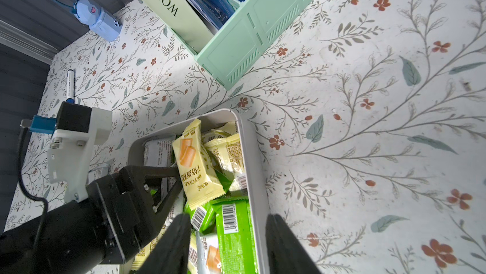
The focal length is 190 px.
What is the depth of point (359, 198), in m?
0.199
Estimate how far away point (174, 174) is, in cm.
24.3
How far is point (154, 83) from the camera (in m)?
0.408
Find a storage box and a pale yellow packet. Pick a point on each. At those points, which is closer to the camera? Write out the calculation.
Storage box: at (214, 119), depth ≈ 25.8 cm
Pale yellow packet: at (202, 187), depth ≈ 21.2 cm
Depths: 21.2 < 25.8
Closer to the camera: pale yellow packet
